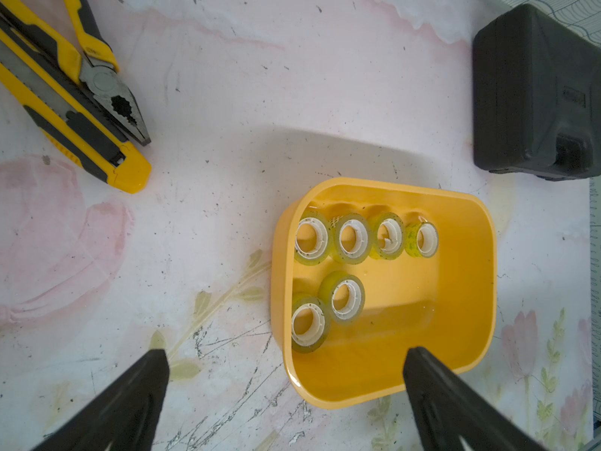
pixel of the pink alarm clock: not in this picture
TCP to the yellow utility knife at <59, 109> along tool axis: 0.116 meters
